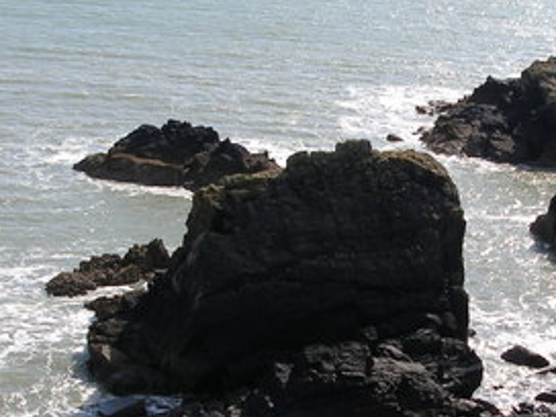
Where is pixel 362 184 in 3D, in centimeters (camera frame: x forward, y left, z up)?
(4164, -296, 82)

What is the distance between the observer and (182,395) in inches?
1561

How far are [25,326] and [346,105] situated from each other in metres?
40.6

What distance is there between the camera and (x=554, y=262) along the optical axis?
52418 mm

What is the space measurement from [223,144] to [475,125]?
60.5ft

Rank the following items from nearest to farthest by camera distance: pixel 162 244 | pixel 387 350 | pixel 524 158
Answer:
pixel 387 350
pixel 162 244
pixel 524 158

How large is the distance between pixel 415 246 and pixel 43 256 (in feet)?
57.1

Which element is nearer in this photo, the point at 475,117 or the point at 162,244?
the point at 162,244

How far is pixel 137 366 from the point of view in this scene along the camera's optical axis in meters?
40.2

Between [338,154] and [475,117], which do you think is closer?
[338,154]

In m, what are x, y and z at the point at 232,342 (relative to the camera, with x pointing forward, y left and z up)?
(40.00, 1.53, -4.48)

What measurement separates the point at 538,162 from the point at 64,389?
125 feet

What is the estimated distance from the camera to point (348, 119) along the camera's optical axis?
76.1 m

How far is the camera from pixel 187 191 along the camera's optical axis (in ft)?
199

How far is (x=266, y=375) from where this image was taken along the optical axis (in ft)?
125

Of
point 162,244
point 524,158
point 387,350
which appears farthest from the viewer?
point 524,158

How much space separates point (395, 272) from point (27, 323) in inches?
533

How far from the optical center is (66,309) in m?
45.4

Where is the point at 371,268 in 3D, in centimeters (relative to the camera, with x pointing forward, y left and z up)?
(4062, -317, -206)

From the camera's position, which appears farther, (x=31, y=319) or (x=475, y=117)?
(x=475, y=117)

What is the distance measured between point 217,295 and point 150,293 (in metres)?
3.25

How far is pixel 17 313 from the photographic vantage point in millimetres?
44678

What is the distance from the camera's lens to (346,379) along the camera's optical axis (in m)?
37.0
